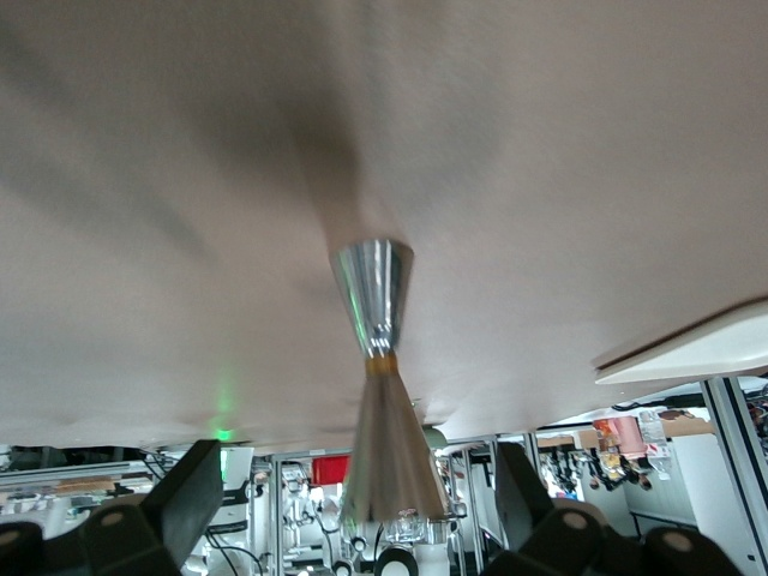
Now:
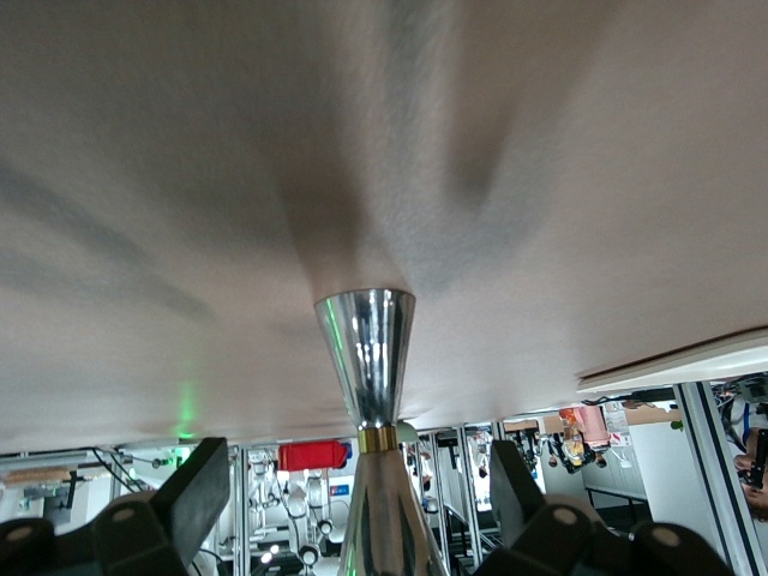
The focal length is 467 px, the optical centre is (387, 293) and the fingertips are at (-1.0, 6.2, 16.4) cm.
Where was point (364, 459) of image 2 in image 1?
[371, 384]
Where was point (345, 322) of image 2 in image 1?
[354, 271]
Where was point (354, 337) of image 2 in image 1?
[362, 282]
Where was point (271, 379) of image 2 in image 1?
[299, 354]
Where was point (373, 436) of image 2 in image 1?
[379, 366]
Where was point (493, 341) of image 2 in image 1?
[500, 311]
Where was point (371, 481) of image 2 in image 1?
[375, 410]
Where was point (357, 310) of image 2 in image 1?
[363, 256]
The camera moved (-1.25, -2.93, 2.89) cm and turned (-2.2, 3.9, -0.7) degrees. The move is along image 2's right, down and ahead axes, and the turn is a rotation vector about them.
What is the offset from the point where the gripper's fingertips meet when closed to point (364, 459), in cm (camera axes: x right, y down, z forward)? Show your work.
In image 1: (371, 384)
Lens distortion: small
Without the rotation = (371, 384) rotated by (2.2, -3.9, 0.7) degrees = (338, 365)
Parallax in y = 365 − 459 = -94 px
Pixels from centre = 365 − 293 = 72 px
Depth = (focal length × move down − pixels from centre × move ahead) / parallax = (467 × (-2.93) − 72 × 2.89) / (-94) = (-1368.31 − 208.08) / (-94) = -1576.39 / (-94) = 16.8 cm
Right of the camera = (x − centre x) × depth / focal length = (364 − 387) × 16.8 / 467 = -0.8 cm
Down from the camera = (y − centre y) × depth / focal length = (459 − 293) × 16.8 / 467 = 6.0 cm
Offset = (right, down, depth) − fingertips = (-0.8, 6.0, 16.8) − (-1.0, 6.2, 16.4) = (0.2, -0.2, 0.4) cm
If I closed now, would that point be between the fingertips? yes
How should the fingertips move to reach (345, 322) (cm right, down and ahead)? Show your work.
In image 1: (354, 271)
Lens distortion: small
Without the rotation = (354, 271) rotated by (2.2, -3.9, 0.7) degrees = (322, 252)
Parallax in y = 252 − 322 = -70 px
Pixels from centre = 252 − 293 = -41 px
Depth = (focal length × move down − pixels from centre × move ahead) / parallax = (467 × (-2.93) − (-41) × 2.89) / (-70) = (-1368.31 − (-118.49)) / (-70) = -1249.82 / (-70) = 17.9 cm
Right of the camera = (x − centre x) × depth / focal length = (345 − 387) × 17.9 / 467 = -1.6 cm
Down from the camera = (y − centre y) × depth / focal length = (322 − 293) × 17.9 / 467 = 1.1 cm
Offset = (right, down, depth) − fingertips = (-1.6, 1.1, 17.9) − (-1.0, 6.2, 16.4) = (-0.6, -5.1, 1.5) cm
If I closed now, would that point be between the fingertips? no
